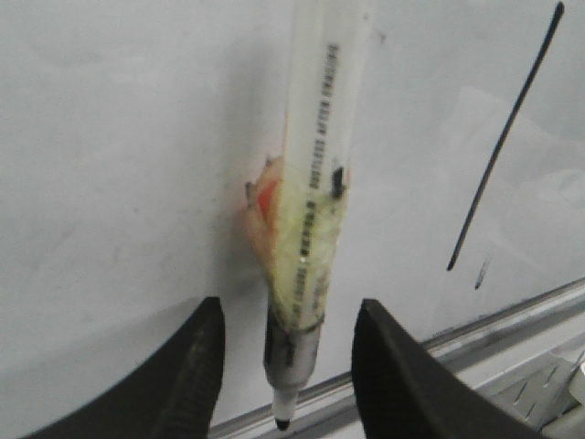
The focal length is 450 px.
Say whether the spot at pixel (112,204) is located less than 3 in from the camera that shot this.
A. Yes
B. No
B

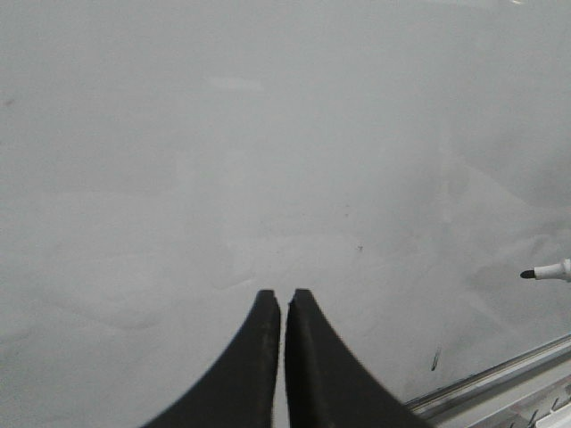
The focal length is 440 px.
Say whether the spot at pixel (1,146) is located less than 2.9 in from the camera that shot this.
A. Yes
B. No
B

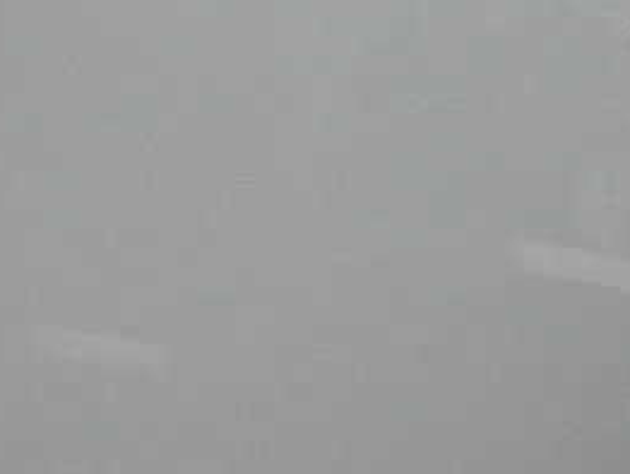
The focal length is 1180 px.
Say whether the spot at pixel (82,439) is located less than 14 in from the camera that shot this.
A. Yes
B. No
A

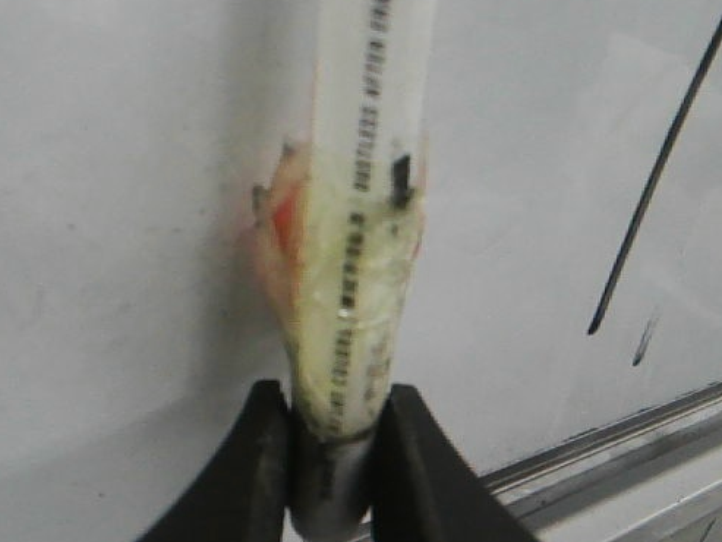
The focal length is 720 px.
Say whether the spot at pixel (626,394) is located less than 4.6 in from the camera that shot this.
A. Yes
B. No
B

